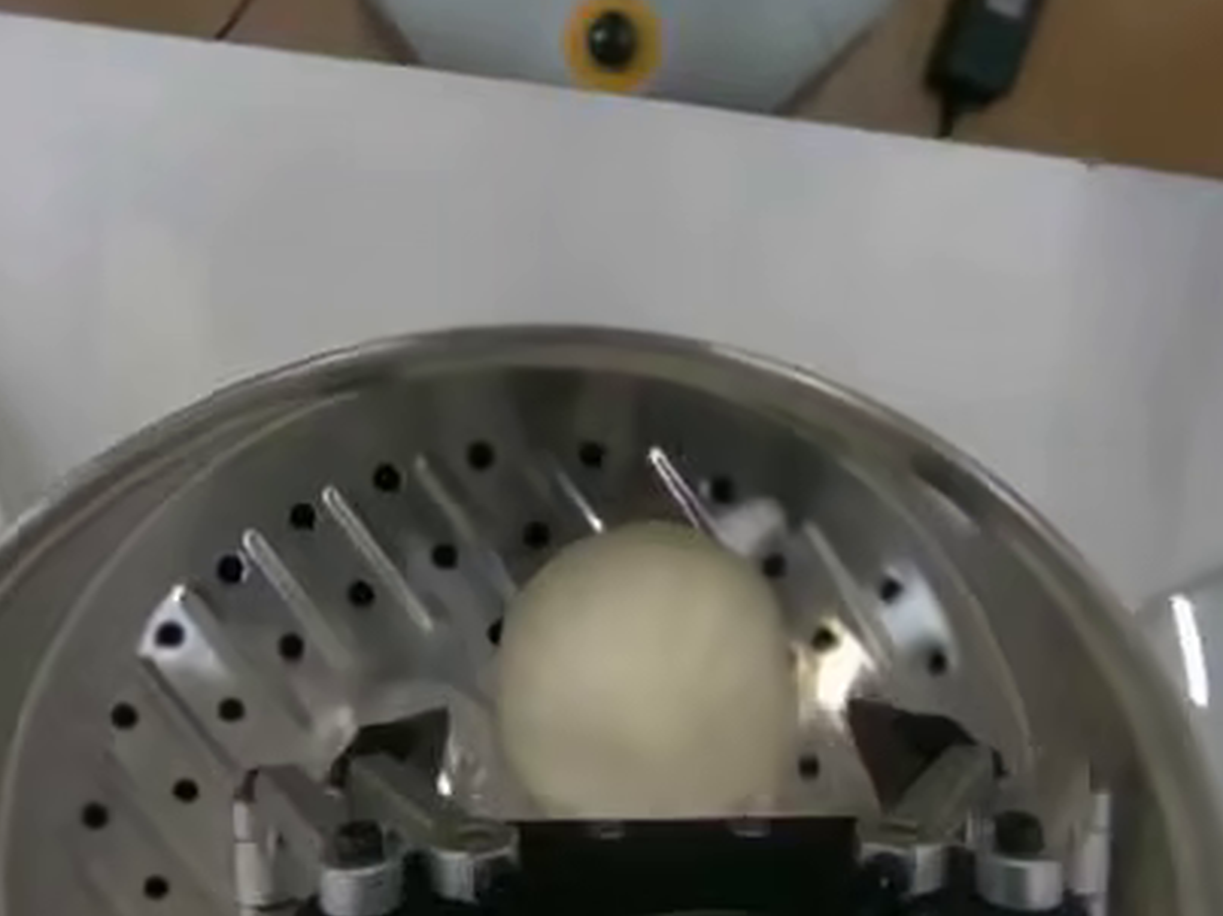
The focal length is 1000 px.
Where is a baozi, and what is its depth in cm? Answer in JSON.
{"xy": [647, 650], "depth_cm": 21.9}
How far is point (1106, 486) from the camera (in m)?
0.43
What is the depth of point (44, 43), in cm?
36.8
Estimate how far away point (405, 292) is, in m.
0.39
